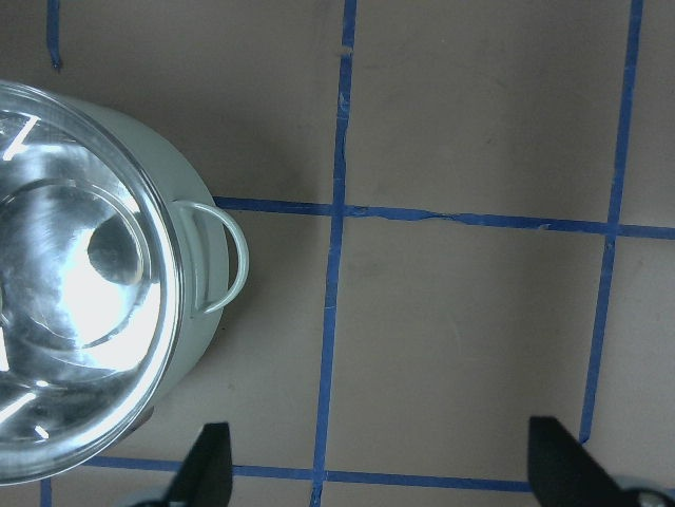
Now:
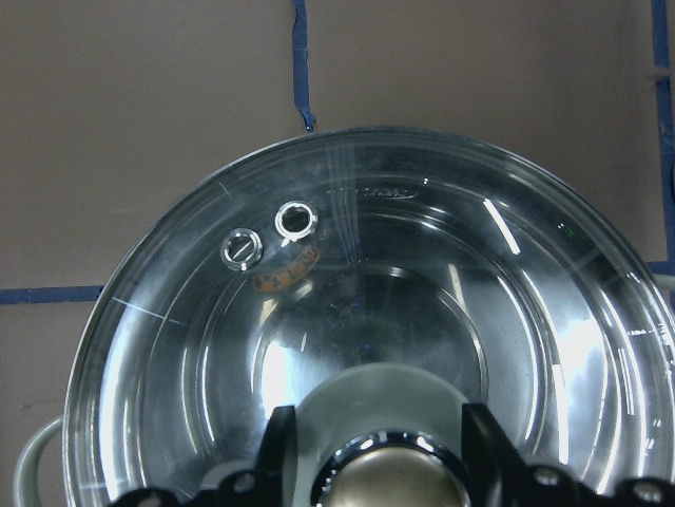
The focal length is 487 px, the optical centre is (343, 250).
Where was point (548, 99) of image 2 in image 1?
[250, 64]
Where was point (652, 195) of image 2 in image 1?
[324, 151]
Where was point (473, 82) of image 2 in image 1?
[190, 43]
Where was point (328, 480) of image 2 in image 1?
out of view
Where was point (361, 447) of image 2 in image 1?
out of view
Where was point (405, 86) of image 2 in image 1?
[135, 40]
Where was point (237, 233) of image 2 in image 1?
out of view
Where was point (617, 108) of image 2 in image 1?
[304, 77]
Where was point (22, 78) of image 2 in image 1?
out of view
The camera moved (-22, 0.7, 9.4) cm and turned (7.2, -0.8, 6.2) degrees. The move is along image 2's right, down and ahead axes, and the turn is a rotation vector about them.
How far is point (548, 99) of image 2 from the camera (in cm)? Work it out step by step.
In image 1: (250, 64)
Lens distortion: small
Without the rotation = (250, 64) rotated by (-7.2, 0.8, -6.2) degrees = (245, 142)
Shift in x = 245 - 548 = -303 px
Pixels from centre = 245 - 343 = -98 px
Depth = (focal length * move right - pixels from centre * move ahead) / shift = (487 * (-22) - (-98) * 9.4) / (-303) = (-10714 - (-921.2)) / (-303) = -9792.8 / (-303) = 32.3 cm
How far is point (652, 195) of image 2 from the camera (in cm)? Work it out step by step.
In image 1: (324, 151)
Lens distortion: small
Without the rotation = (324, 151) rotated by (-7.2, 0.8, -6.2) degrees = (324, 216)
Shift in x = 324 - 652 = -328 px
Pixels from centre = 324 - 343 = -19 px
Depth = (focal length * move right - pixels from centre * move ahead) / shift = (487 * (-22) - (-19) * 9.4) / (-328) = (-10714 - (-178.6)) / (-328) = -10535.4 / (-328) = 32.1 cm
